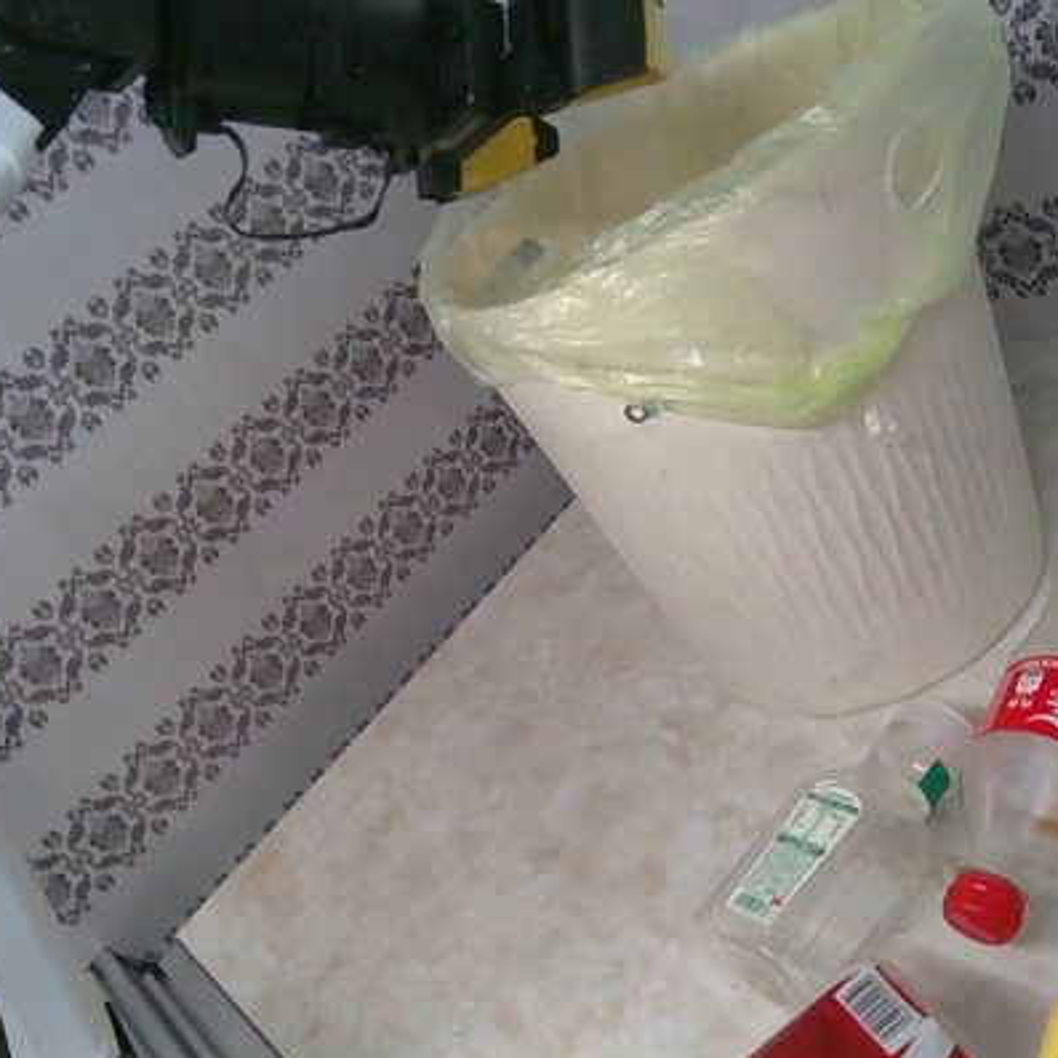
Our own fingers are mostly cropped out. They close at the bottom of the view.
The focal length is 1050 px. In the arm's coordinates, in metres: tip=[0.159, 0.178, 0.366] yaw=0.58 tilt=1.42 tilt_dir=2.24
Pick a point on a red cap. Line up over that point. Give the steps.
Red cap: at (982, 904)
Going straight down, the gripper lands: below the image
Offset right in the image: about 0.036 m
Offset up in the image: about 0.229 m
Image right, in the arm's axes = (cos(yaw), sin(yaw)) = (cos(0.58), sin(0.58)) = (0.836, 0.548)
Image up, in the arm's axes = (-sin(yaw), cos(yaw)) = (-0.548, 0.836)
Move = offset right * image right + offset up * image up = 0.036 * (0.836, 0.548) + 0.229 * (-0.548, 0.836) = (-0.095, 0.211) m
Goal = tip + move = (0.159, 0.178) + (-0.095, 0.211) = (0.064, 0.389) m
Distance to move = sqrt((-0.095)^2 + 0.211^2) = 0.231 m
Lined up to begin with (within 0.02 m)? 0.231 >= 0.02, so no
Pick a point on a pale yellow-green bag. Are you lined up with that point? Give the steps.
Pale yellow-green bag: at (726, 254)
Going straight down, the gripper lands: below the image
Offset right in the image: about 0.057 m
Offset up in the image: about 0.364 m
Image right, in the arm's axes = (cos(yaw), sin(yaw)) = (cos(0.58), sin(0.58)) = (0.836, 0.548)
Image up, in the arm's axes = (-sin(yaw), cos(yaw)) = (-0.548, 0.836)
Move = offset right * image right + offset up * image up = 0.057 * (0.836, 0.548) + 0.364 * (-0.548, 0.836) = (-0.152, 0.336) m
Goal = tip + move = (0.159, 0.178) + (-0.152, 0.336) = (0.007, 0.514) m
Distance to move = sqrt((-0.152)^2 + 0.336^2) = 0.369 m
Lined up (within 0.02 m)? 0.369 >= 0.02, so no
